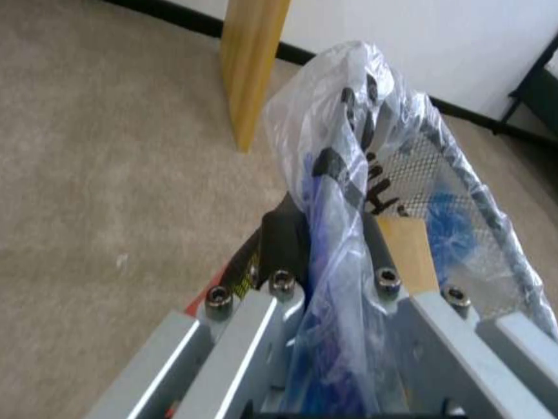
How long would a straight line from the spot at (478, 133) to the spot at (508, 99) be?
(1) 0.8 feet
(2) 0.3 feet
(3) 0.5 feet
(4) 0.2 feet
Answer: (1)
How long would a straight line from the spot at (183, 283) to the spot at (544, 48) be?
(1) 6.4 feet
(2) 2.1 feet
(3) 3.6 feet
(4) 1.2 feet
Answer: (1)
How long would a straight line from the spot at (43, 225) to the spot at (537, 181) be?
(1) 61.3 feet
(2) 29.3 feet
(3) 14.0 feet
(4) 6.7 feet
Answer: (4)
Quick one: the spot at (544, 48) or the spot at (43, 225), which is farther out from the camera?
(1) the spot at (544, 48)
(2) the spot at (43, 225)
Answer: (1)
